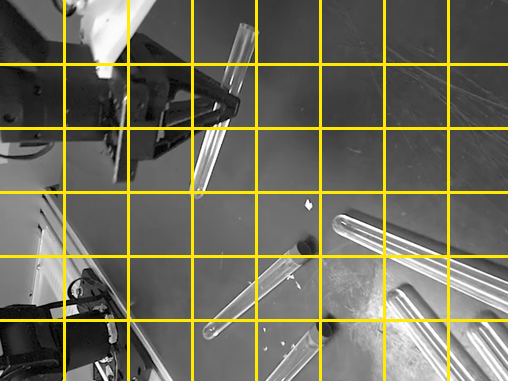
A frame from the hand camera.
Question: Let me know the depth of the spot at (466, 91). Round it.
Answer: 9 inches.

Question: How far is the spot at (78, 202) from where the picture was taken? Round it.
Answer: 26 inches.

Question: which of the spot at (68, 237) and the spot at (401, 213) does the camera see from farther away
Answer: The spot at (68, 237).

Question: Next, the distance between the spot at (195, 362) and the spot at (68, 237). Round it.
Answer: 14 inches.

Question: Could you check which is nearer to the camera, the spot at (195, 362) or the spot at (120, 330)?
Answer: The spot at (195, 362).

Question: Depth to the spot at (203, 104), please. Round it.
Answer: 11 inches.

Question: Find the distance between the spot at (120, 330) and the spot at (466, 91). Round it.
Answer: 19 inches.

